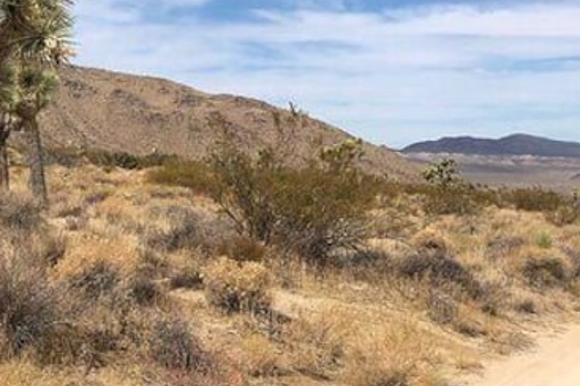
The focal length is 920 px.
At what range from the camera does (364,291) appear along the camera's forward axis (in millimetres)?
14282

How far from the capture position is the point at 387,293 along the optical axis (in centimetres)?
1427

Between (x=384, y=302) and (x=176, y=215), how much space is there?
7390 millimetres

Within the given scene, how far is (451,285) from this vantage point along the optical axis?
1466 centimetres

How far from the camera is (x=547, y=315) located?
1529 cm

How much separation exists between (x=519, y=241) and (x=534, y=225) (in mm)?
9927

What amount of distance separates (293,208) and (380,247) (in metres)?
2.92

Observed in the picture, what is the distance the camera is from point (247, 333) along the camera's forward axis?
1044cm

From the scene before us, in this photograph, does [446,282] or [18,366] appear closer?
[18,366]

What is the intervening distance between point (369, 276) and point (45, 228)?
5537 millimetres

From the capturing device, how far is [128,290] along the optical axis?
10752 mm

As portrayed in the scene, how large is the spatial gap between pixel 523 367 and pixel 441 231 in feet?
42.7

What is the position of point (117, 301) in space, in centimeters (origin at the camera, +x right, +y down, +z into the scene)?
(-192, 121, 1015)

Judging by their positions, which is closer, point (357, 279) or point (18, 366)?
point (18, 366)

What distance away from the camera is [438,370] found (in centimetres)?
1004

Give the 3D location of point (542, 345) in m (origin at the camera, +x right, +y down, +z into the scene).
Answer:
(3.53, 2.14, 12.95)

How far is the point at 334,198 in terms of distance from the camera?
53.0ft

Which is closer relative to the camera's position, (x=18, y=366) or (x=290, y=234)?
(x=18, y=366)

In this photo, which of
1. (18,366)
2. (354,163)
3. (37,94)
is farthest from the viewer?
(37,94)

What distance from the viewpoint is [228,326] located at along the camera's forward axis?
10789mm

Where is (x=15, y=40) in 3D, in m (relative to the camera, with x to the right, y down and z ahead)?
(-3.34, -1.85, 11.12)

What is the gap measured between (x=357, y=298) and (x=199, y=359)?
542 centimetres

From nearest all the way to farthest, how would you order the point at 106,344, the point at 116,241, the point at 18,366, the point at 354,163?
the point at 18,366
the point at 106,344
the point at 116,241
the point at 354,163
